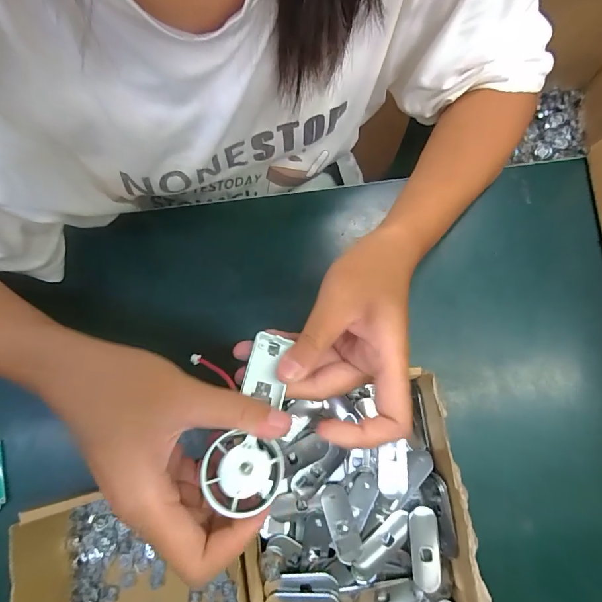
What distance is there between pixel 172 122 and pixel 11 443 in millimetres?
286

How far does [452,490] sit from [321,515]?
0.295ft

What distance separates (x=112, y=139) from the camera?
249 mm

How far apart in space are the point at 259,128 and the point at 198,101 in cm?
5.7

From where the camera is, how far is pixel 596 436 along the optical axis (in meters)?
0.30

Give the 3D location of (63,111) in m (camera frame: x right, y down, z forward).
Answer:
(-0.136, -0.109, 0.218)

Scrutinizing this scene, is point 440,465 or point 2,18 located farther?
point 440,465

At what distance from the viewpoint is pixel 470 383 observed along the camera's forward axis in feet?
1.01

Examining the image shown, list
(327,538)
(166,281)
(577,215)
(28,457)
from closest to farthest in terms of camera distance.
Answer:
(327,538) < (28,457) < (577,215) < (166,281)

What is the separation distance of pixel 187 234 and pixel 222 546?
0.31 metres

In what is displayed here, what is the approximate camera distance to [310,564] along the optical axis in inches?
10.25

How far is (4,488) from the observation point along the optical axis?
29.7 centimetres

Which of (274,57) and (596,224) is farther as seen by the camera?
(596,224)

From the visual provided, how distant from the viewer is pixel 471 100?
304 mm

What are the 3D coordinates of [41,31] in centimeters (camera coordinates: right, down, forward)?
(-12.6, -13.1, 18.4)

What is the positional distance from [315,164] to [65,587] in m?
0.40

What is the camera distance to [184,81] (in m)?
0.23

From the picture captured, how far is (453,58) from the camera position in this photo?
28.4cm

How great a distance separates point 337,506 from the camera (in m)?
0.27

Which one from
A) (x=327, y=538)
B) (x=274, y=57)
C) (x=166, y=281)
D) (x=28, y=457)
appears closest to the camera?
(x=274, y=57)

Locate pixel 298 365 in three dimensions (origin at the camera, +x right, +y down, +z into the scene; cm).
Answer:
(-0.2, 3.6, 21.1)

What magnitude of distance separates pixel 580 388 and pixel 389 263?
8.40 inches

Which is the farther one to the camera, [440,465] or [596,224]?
[596,224]
